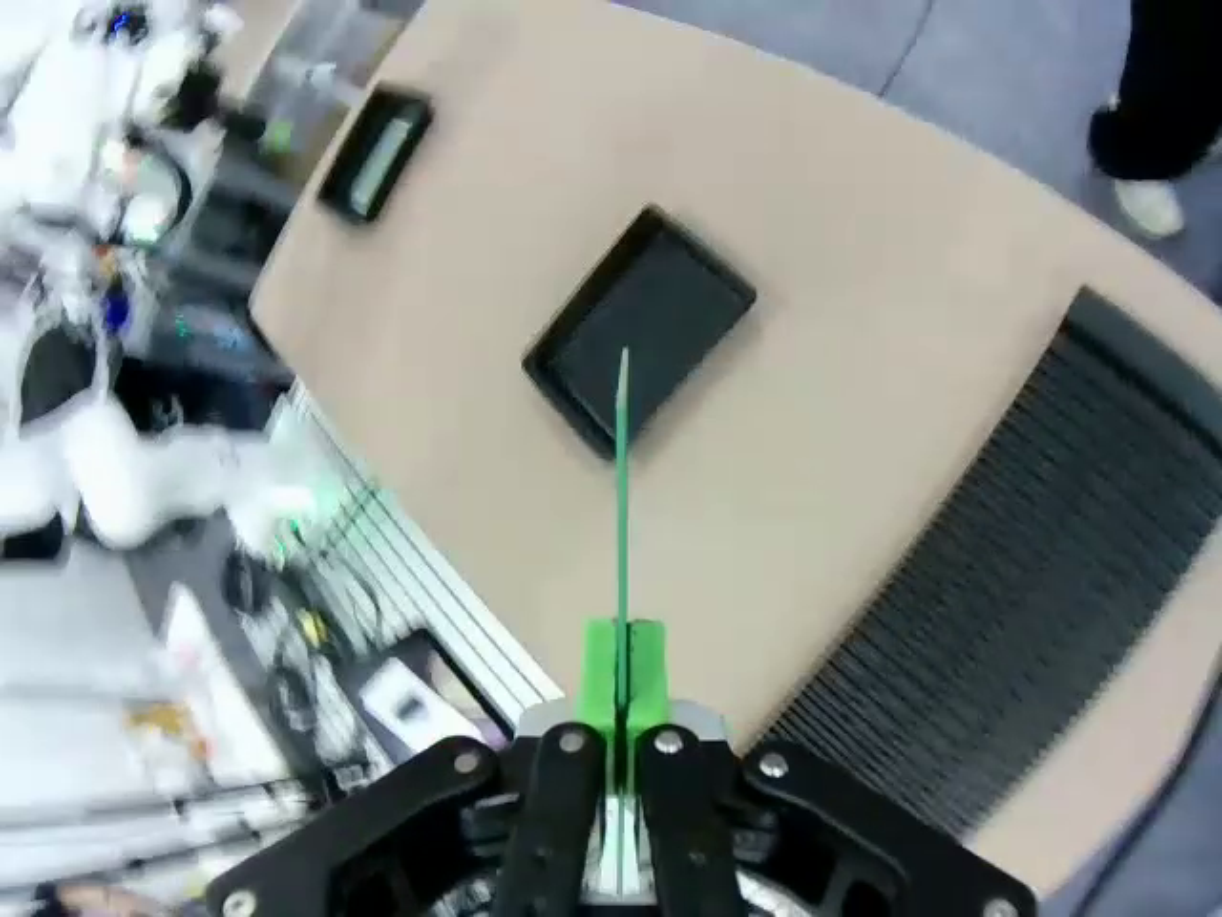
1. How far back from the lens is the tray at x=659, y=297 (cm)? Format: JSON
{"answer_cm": 59.0}
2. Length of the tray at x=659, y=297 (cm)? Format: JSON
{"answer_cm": 19.0}
